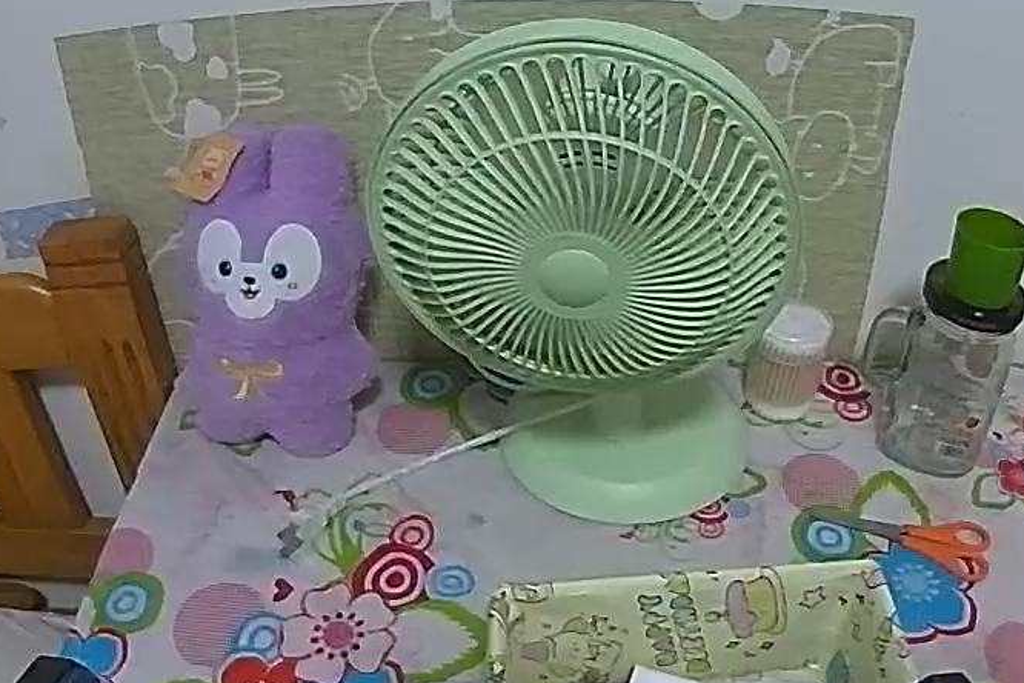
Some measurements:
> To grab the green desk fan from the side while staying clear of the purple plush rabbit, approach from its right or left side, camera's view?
right
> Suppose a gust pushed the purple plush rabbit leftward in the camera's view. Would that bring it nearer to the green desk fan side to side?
no
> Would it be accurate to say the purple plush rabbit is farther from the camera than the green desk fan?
yes
